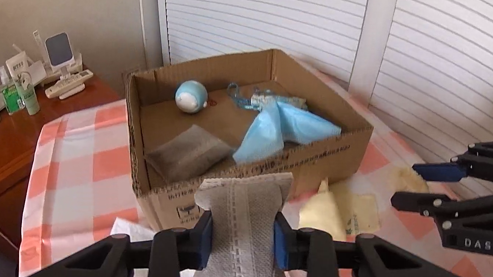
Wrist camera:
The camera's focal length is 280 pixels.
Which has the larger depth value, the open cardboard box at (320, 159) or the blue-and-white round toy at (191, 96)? blue-and-white round toy
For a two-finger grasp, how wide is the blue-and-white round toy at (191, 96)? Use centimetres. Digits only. 5
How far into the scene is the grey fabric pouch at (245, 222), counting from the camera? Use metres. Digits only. 0.13
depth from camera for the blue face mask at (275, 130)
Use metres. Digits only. 0.30
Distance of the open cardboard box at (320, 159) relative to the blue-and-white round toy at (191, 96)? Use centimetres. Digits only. 20
